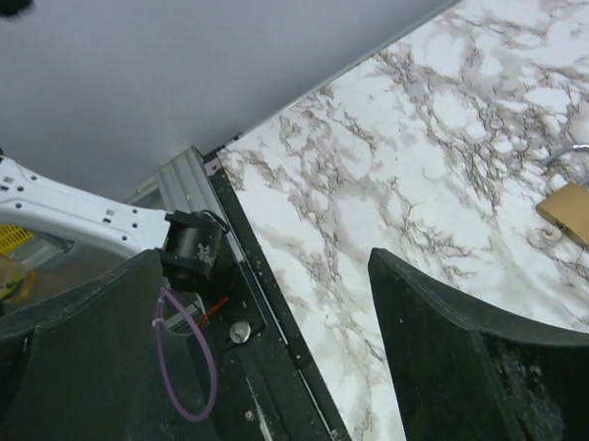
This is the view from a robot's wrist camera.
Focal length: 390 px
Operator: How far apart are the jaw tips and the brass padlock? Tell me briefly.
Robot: 43.8cm from the fingertips.
